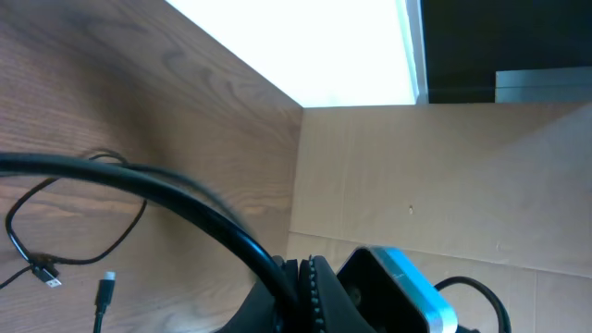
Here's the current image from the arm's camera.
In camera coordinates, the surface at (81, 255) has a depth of 39.7 cm.
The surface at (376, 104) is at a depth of 89.7 cm.
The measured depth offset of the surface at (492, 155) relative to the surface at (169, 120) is 25.0 cm.
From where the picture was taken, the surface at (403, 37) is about 54.4 cm away.
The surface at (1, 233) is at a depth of 32.2 cm.
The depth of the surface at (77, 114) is 38.2 cm.
